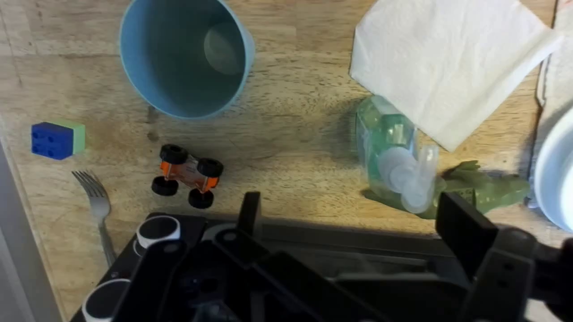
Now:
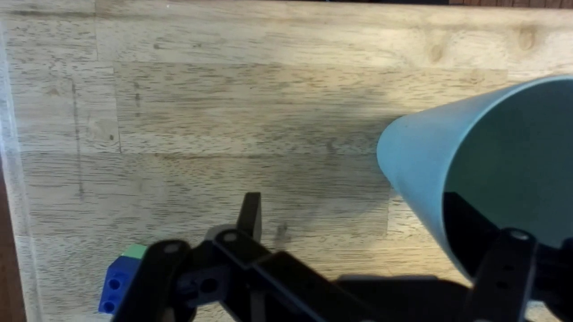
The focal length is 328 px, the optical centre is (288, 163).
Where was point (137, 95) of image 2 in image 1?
[39, 12]
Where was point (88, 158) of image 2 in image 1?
[19, 58]
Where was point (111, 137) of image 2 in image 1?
[29, 43]
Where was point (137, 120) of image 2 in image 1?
[43, 31]
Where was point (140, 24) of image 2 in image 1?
out of view
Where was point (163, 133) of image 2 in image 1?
[61, 40]
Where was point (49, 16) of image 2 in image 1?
out of view
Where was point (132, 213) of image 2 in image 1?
[54, 97]
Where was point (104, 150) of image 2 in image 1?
[27, 52]
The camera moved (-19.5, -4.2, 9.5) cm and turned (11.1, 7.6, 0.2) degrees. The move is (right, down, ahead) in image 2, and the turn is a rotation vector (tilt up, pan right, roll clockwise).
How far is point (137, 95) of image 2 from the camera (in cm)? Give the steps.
Same point in image 1: (39, 12)
Lens distortion: small
With the camera's turn undone = (39, 12) rotated by (-11.1, -7.6, -0.2) degrees = (-16, 72)
Disparity in x = -16 - 137 = -153 px
Pixels from centre = -16 - 288 = -304 px
Depth = (focal length × move right - pixels from centre × move ahead) / disparity = (328 × (-19.5) - (-304) × 9.5) / (-153) = (-6396 - (-2888)) / (-153) = -3508 / (-153) = 22.9 cm
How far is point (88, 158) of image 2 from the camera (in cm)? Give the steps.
Same point in image 1: (19, 58)
Lens distortion: small
With the camera's turn undone = (19, 58) rotated by (-11.1, -7.6, -0.2) degrees = (-48, 117)
Disparity in x = -48 - 88 = -136 px
Pixels from centre = -48 - 288 = -336 px
Depth = (focal length × move right - pixels from centre × move ahead) / disparity = (328 × (-19.5) - (-336) × 9.5) / (-136) = (-6396 - (-3192)) / (-136) = -3204 / (-136) = 23.6 cm
